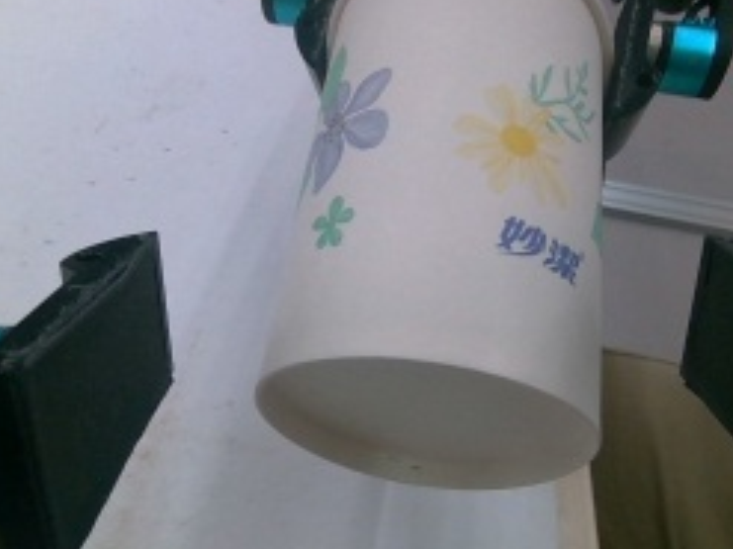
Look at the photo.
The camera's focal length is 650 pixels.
Which one is farther, camera-wise: the spot at (66,440) or the spot at (348,93)? spot at (348,93)
Camera distance of the spot at (182,372) in cm? Just the number. 25.3
What is the depth separation between the spot at (529,75) and the spot at (633,224), the farther of the two in cm? Just the number. 115.3
Would you say the spot at (621,321) lies more than 60 cm from where the camera is? Yes.
What's the depth to the spot at (669,345) in cm? Just the number. 107.8
Roughly how far is the spot at (66,440) from the spot at (669,345) in the actual scene in cm? Just the number. 114.5
